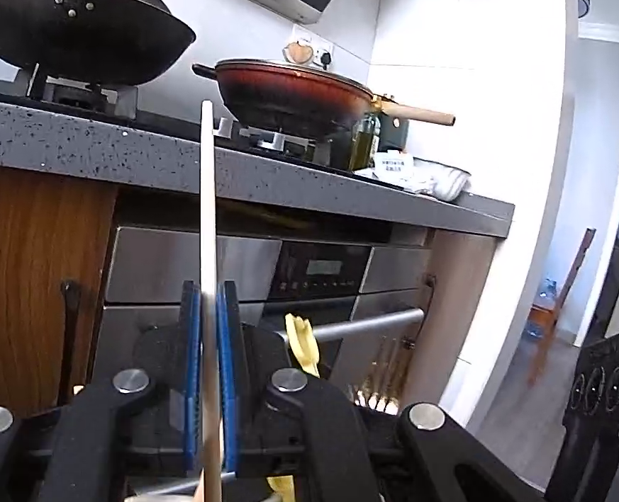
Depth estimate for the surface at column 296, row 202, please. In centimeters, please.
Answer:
45.2 centimeters
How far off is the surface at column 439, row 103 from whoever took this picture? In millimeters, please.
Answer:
1223 millimeters
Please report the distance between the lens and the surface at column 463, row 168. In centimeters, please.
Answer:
118.1 centimeters
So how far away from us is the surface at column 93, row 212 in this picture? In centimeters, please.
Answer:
32.4 centimeters
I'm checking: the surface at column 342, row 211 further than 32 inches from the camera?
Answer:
no
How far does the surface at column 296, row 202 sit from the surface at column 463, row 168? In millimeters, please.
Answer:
878 millimeters
